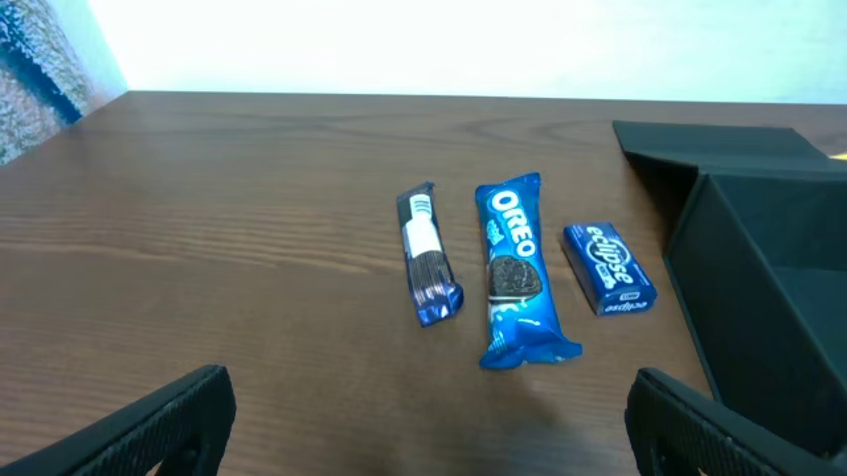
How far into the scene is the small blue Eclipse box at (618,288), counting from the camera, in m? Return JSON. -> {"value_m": 0.286}
